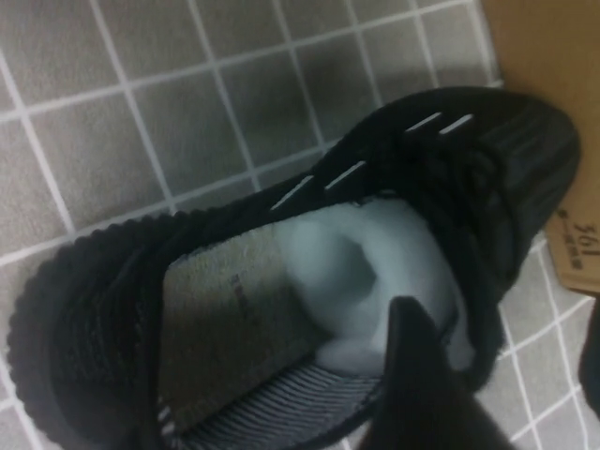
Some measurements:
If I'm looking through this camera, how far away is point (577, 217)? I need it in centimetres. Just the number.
30.4
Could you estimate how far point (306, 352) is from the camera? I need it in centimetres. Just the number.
23.2
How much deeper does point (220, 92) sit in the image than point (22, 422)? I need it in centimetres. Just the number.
3.8
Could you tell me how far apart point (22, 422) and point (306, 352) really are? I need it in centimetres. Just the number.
10.8
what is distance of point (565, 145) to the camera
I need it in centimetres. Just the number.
27.1
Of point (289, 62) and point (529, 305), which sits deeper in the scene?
point (529, 305)
